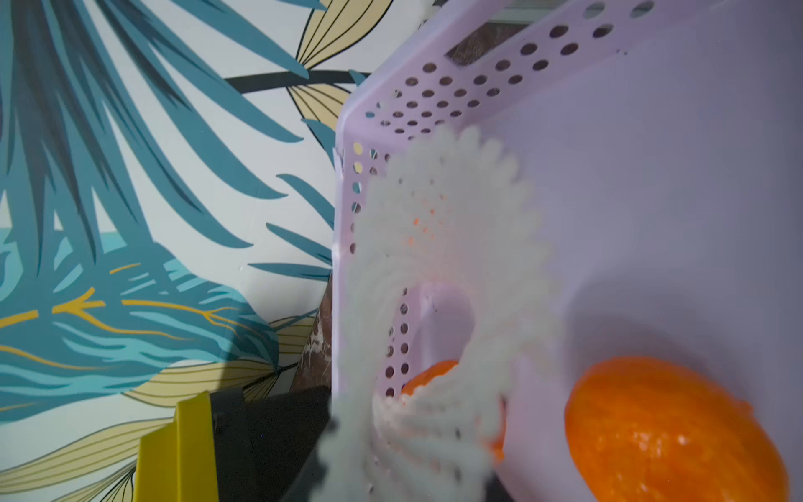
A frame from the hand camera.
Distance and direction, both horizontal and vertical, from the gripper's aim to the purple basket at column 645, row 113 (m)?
Move 0.125 metres right and 0.080 metres up to align with the purple basket at column 645, row 113.
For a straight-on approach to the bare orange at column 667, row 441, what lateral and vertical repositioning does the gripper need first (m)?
0.095 metres right and 0.014 metres down to line up with the bare orange at column 667, row 441.
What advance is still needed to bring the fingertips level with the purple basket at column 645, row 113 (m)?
I'd say 0.094 metres.
